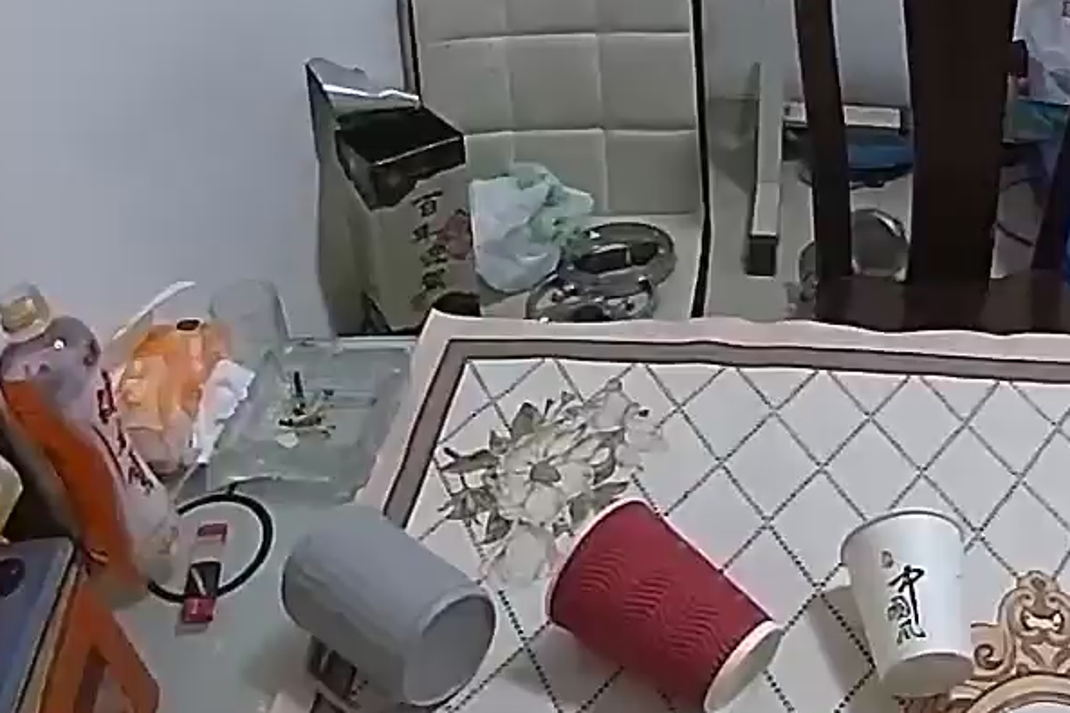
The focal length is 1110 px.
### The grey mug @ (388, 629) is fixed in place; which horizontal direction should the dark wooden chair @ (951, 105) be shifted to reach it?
left

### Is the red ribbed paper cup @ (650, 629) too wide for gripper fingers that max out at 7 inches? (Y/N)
N

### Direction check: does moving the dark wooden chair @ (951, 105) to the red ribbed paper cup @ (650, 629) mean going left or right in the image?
left

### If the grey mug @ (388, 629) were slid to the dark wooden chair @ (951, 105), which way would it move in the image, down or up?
up

